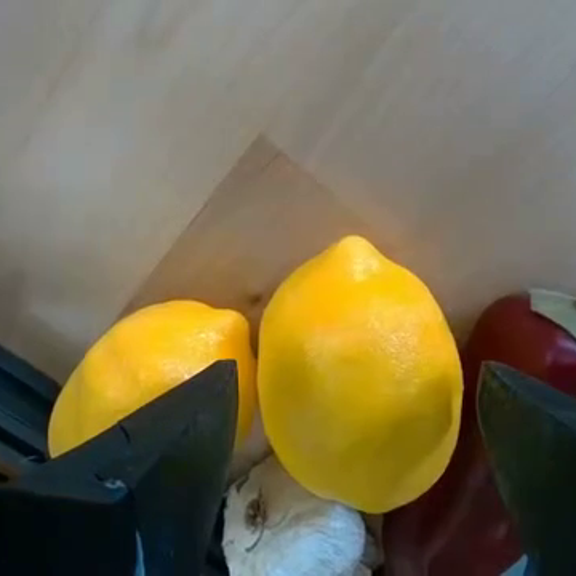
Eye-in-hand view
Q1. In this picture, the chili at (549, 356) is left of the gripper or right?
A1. right

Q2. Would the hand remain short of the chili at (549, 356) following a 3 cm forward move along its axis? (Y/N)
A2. N

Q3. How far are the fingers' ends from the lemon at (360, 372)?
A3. 1 cm

